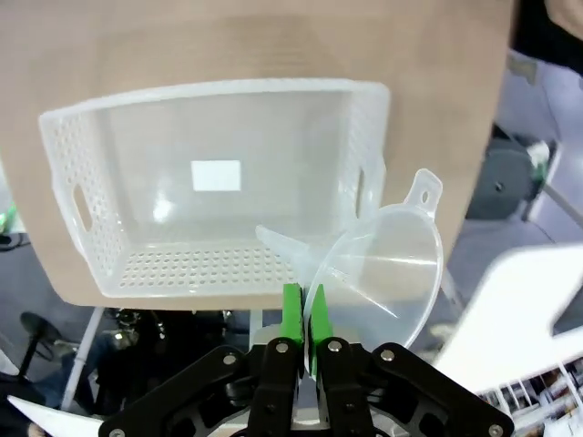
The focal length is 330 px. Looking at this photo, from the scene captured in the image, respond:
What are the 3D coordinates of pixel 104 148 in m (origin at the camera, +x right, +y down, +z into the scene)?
(-0.204, -0.080, 0.308)

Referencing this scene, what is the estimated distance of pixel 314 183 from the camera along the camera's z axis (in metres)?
0.354

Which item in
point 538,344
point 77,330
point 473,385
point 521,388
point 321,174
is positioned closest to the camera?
point 321,174

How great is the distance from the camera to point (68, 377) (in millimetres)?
1436

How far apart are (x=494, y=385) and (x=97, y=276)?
1067 millimetres

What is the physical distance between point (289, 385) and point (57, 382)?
202.3 cm

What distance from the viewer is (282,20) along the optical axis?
0.835 feet

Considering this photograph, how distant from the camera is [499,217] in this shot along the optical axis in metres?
0.973

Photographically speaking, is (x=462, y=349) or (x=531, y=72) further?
(x=531, y=72)

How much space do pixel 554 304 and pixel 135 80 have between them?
35.00 inches

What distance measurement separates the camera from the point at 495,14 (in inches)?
9.70

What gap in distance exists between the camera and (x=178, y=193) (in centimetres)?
34.8

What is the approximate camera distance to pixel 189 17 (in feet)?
0.803

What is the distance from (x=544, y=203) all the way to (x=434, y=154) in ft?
5.474

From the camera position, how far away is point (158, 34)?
0.250m

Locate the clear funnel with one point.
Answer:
(387, 264)

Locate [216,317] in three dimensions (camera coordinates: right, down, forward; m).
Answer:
(-0.416, 0.509, 1.689)

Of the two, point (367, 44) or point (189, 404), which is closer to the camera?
point (189, 404)
